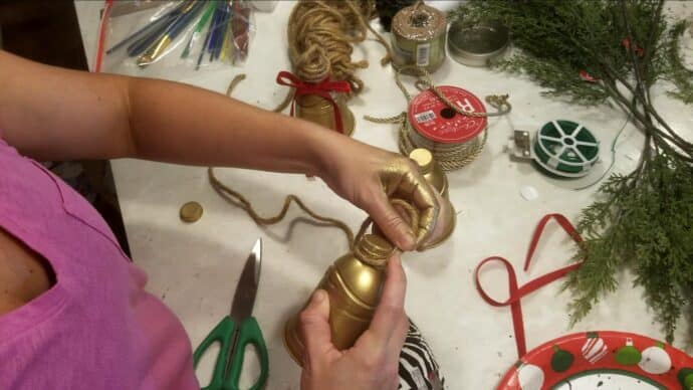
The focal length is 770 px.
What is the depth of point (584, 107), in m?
0.84
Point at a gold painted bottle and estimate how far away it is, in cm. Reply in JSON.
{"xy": [349, 294], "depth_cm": 62.2}
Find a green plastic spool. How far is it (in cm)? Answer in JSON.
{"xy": [565, 149], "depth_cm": 79.5}
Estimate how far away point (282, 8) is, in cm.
97.6
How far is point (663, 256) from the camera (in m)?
0.71
